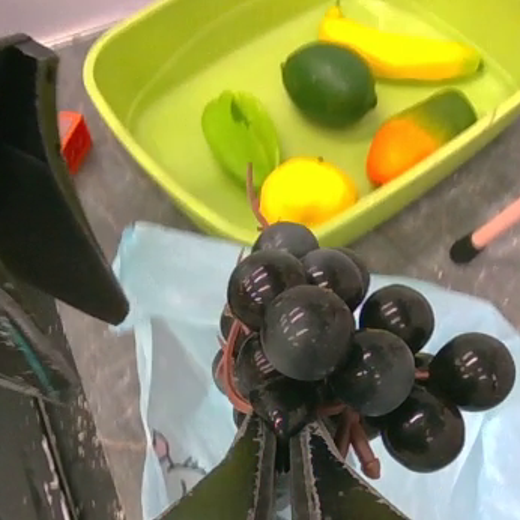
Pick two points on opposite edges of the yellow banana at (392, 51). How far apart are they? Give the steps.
Physical size ≈ 14.4 cm
Endpoints: (318, 28), (466, 75)
Apparent size = sqrt((466 - 318)^2 + (75 - 28)^2) = 155 px
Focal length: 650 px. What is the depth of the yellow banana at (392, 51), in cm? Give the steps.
Distance from the camera = focal length * physical size / apparent size = 650 * 14.4 / 155 = 60.4 cm
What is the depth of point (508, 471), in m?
0.298
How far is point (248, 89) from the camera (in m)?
0.607
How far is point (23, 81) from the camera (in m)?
0.261
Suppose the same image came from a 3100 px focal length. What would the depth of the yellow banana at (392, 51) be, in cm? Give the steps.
Distance from the camera = focal length * physical size / apparent size = 3100 * 14.4 / 155 = 288.0 cm
